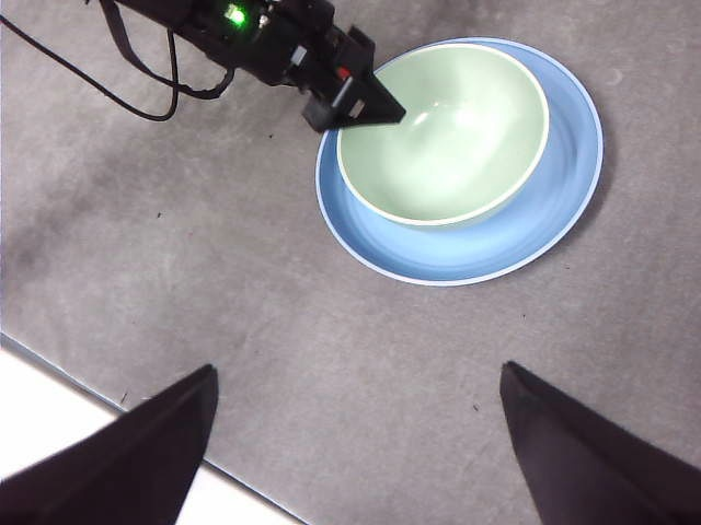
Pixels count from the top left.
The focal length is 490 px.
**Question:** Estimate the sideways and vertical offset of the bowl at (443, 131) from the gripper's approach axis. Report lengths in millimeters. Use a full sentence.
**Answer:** It's 65 millimeters right and 27 millimeters up in the gripper's frame.

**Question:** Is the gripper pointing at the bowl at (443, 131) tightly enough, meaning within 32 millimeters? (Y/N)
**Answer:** N

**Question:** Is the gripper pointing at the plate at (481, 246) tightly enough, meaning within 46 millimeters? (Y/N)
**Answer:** N

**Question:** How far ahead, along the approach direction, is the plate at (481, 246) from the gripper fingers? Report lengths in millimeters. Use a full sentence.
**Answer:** The fingertips would draw even with the plate at (481, 246) after a forward move of 219 millimeters.

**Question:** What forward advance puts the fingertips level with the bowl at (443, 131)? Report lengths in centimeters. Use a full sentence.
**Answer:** Counting only the direction the gripper points, the bowl at (443, 131) is ahead of the jaw tips by 29.2 centimeters.

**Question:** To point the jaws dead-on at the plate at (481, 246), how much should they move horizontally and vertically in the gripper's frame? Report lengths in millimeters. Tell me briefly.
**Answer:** It's 84 millimeters right and 43 millimeters down.

